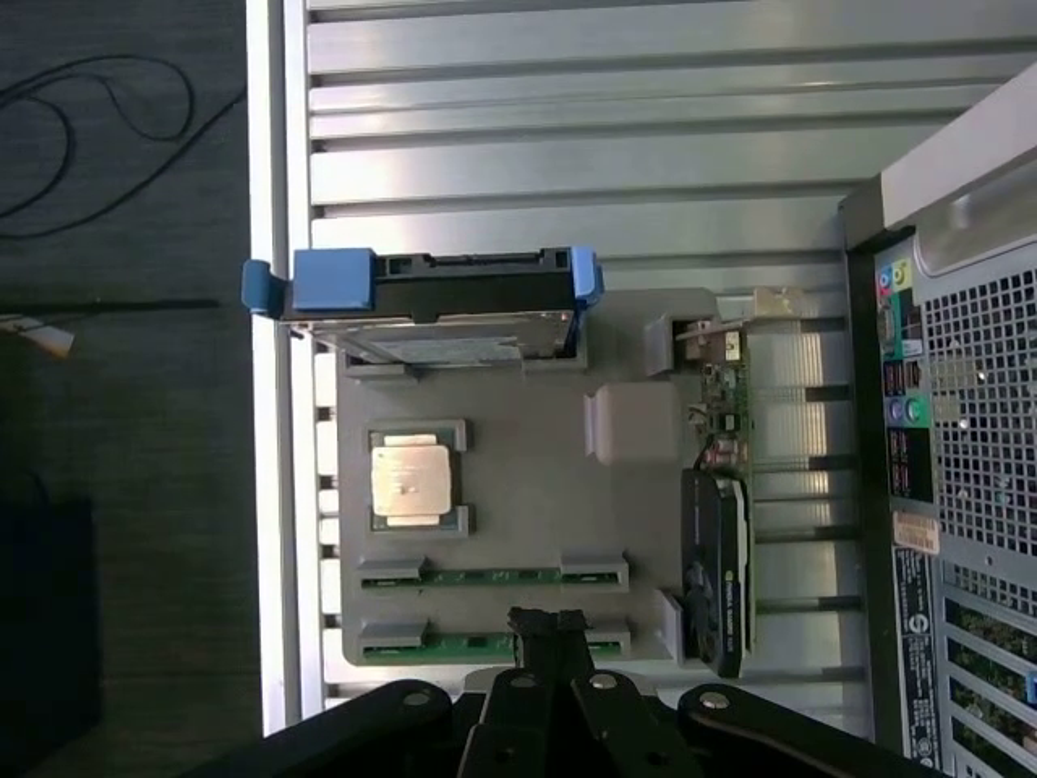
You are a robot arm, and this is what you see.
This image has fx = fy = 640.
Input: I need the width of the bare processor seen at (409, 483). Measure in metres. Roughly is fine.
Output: 0.04 m
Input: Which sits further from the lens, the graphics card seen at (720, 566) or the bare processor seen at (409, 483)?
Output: The bare processor
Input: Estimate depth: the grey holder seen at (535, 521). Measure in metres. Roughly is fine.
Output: 0.36 m
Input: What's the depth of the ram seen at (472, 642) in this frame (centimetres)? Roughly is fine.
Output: 35 cm
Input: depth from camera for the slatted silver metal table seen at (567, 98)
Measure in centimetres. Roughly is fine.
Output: 38 cm
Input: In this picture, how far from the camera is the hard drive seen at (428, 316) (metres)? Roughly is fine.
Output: 0.21 m
